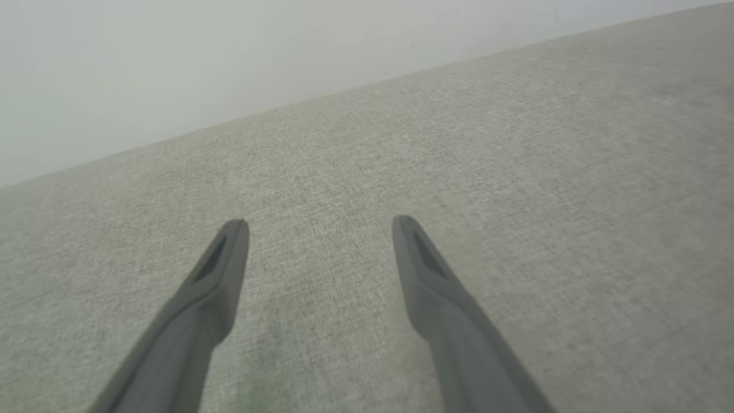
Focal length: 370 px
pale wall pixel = (x=161, y=35)
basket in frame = No.
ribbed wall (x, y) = Not in view.
